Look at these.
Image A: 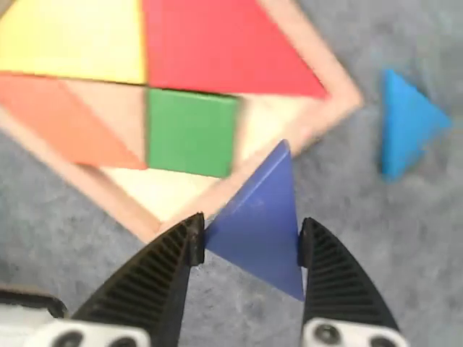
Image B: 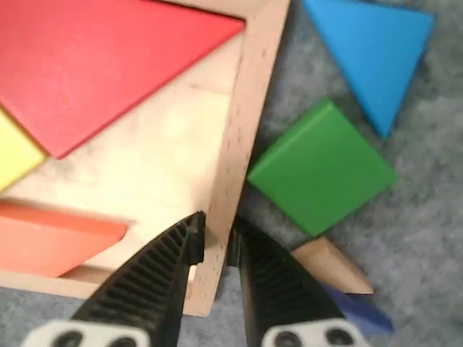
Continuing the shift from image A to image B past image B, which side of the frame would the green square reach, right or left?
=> right
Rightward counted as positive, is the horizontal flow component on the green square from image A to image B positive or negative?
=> positive
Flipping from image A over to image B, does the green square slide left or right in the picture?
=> right
